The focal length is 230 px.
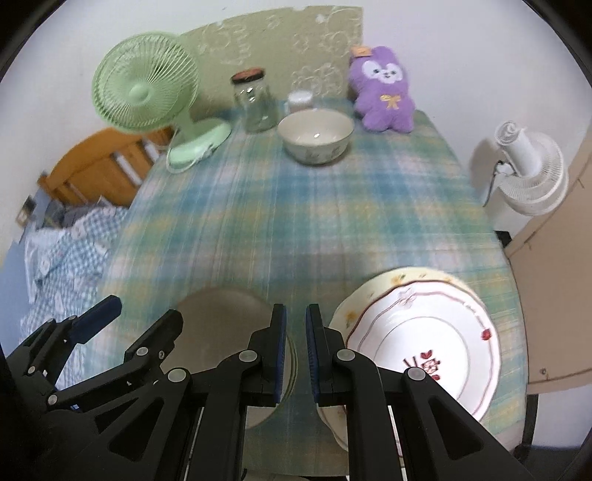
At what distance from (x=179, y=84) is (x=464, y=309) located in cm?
51.7

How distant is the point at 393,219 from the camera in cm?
30.5

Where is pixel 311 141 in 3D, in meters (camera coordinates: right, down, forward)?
(0.031, -0.201, 0.374)

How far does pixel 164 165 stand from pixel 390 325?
0.556 m

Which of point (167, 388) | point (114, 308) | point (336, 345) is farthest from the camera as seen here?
point (114, 308)

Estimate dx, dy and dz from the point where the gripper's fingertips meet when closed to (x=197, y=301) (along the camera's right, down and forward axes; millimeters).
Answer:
(-76, 1, 34)

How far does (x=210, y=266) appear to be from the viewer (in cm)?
30.4

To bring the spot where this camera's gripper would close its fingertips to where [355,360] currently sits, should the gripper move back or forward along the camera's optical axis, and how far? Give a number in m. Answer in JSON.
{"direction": "back", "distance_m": 0.056}

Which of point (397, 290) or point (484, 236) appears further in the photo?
point (484, 236)

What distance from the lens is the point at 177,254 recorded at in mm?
322

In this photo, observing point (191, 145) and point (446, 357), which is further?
point (191, 145)

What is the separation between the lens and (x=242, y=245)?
31.4 cm

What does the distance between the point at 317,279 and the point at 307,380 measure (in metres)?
0.121

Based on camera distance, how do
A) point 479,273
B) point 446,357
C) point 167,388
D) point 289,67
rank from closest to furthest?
point 167,388
point 446,357
point 479,273
point 289,67

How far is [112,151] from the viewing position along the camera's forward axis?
0.554 meters

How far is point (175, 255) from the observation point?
1.054 feet

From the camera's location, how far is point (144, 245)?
0.343m

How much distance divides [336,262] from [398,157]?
0.831ft

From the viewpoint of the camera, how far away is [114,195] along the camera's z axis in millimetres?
752

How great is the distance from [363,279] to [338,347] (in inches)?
7.73

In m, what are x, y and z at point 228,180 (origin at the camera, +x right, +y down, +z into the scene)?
(-0.120, -0.133, 0.387)

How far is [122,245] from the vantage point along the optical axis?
351mm

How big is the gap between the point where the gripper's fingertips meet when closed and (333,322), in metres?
0.093

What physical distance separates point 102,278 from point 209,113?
509 millimetres

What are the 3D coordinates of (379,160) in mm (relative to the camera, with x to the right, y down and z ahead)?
(155, -170, 369)

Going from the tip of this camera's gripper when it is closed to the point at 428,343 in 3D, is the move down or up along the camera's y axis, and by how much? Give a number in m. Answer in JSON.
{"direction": "down", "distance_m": 0.057}

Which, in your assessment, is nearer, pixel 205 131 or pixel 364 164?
pixel 364 164
